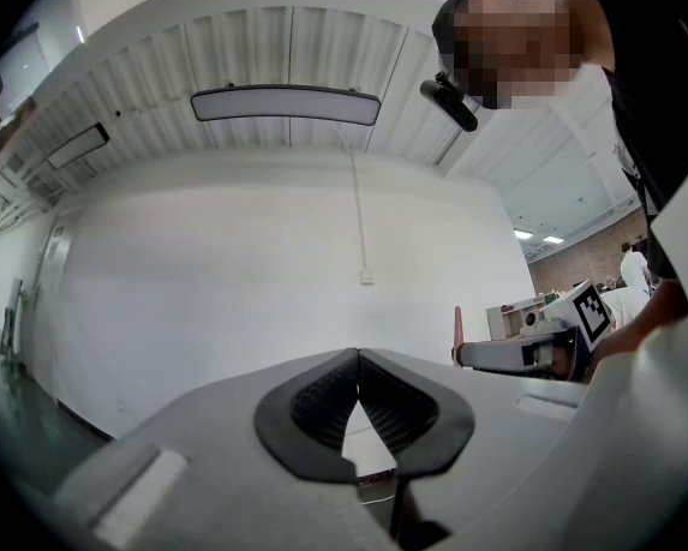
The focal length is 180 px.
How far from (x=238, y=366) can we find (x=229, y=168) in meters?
1.561

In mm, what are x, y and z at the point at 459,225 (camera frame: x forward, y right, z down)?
(1518, 1118, -482)

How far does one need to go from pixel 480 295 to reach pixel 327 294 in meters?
1.292

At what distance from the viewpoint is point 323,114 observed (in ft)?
3.038

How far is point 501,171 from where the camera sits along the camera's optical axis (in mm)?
1608

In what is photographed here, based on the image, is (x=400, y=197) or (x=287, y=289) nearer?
(x=287, y=289)

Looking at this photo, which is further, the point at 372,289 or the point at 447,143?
the point at 447,143

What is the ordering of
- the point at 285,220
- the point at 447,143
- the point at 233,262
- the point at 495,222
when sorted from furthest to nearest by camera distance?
the point at 495,222
the point at 447,143
the point at 285,220
the point at 233,262

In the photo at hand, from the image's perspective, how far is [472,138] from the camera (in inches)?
47.84

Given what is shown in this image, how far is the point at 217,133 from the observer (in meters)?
1.230

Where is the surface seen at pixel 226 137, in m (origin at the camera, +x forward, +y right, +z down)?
(1.288, -1.146, -1.277)

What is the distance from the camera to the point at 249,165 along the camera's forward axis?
4.439 ft

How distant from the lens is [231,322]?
0.995 meters

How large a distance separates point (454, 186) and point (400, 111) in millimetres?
1036

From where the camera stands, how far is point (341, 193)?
4.561ft

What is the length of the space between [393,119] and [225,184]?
1.578 m

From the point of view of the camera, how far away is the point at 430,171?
1.709m

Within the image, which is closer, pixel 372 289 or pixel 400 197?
pixel 372 289

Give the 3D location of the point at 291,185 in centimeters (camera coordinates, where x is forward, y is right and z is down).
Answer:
(134.6, -43.8, -72.4)

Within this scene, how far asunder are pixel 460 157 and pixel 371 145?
0.949 meters

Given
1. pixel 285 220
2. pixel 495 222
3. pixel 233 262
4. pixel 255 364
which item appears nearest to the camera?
pixel 255 364

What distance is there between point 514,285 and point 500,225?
2.498 feet

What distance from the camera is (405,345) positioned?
1108mm
